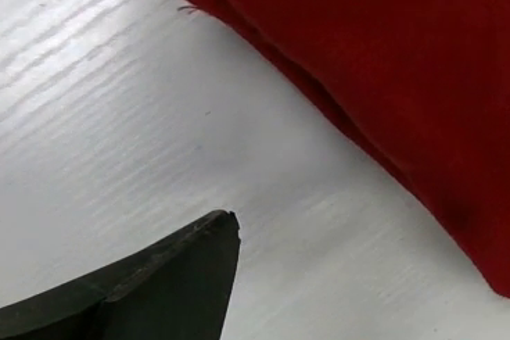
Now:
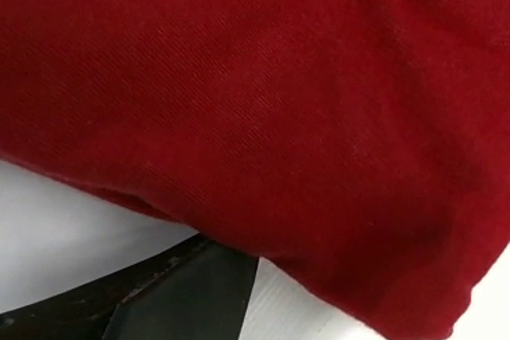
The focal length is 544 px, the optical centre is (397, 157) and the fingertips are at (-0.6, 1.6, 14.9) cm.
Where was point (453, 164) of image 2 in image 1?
out of view
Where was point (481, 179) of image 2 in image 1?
out of view
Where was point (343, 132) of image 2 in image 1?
[493, 81]
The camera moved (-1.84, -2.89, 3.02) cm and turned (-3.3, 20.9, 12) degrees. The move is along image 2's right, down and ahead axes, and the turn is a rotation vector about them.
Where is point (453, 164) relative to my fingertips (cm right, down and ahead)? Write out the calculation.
Match in image 1: out of view, so can't triangulate
Depth ≈ 16.7 cm
Right of the camera = (x - centre x) * depth / focal length = (453 - 397) * 16.7 / 544 = 1.7 cm
Down from the camera = (y - centre y) * depth / focal length = (164 - 157) * 16.7 / 544 = 0.2 cm
From the fingertips = (right, down, depth) - fingertips = (1.7, 0.2, 16.7) - (-0.6, 1.6, 14.9) = (2.3, -1.4, 1.8) cm
Is that point where the fingertips would close? no
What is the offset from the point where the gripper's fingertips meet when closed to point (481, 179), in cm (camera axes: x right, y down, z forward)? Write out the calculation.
Match in image 1: out of view, so can't triangulate
Depth ≈ 17.3 cm
Right of the camera = (x - centre x) * depth / focal length = (481 - 397) * 17.3 / 544 = 2.7 cm
Down from the camera = (y - centre y) * depth / focal length = (179 - 157) * 17.3 / 544 = 0.7 cm
From the fingertips = (right, down, depth) - fingertips = (2.7, 0.7, 17.3) - (-0.6, 1.6, 14.9) = (3.3, -0.9, 2.4) cm
Is that point where the fingertips would close? no
